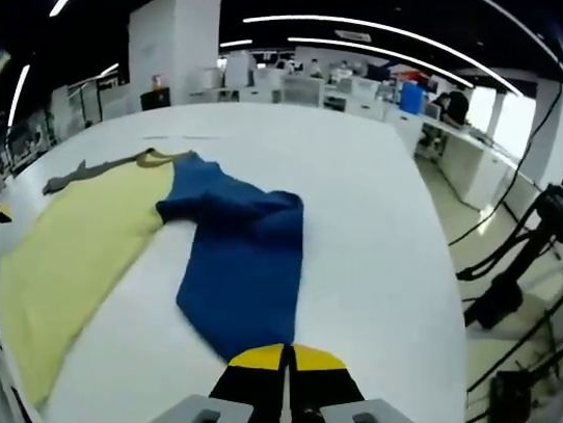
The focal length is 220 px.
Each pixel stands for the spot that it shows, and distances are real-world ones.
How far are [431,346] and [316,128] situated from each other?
0.565m

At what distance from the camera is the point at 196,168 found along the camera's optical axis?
1.045 ft

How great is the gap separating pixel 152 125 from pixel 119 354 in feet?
2.733

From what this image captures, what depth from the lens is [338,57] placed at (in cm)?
505.0

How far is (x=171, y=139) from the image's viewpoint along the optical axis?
0.498 m

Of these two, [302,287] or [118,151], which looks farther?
[118,151]

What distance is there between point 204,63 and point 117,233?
343.6 centimetres

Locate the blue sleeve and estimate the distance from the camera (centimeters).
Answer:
(237, 257), 18.1 centimeters

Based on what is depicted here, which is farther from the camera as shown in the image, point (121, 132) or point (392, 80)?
point (392, 80)

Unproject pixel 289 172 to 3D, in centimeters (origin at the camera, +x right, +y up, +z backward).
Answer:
(1.2, 6.0, -33.1)

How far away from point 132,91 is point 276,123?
3310 mm

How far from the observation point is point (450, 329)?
4.88 inches

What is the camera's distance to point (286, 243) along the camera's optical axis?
192mm

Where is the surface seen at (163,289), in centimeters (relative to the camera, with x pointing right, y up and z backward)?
(-9.8, -6.1, -15.4)

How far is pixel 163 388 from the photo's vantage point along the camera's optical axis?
90mm

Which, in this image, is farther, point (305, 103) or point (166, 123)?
point (305, 103)

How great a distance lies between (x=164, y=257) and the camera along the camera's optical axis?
18.3 centimetres

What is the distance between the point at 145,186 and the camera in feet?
0.933
